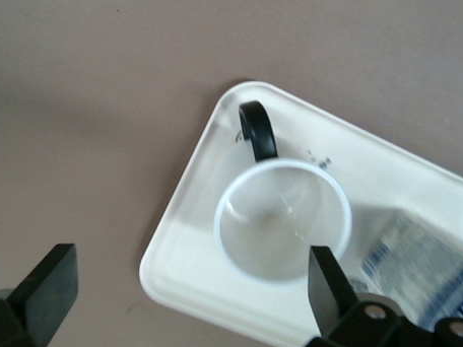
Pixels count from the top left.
black handle position in the image = 259,130
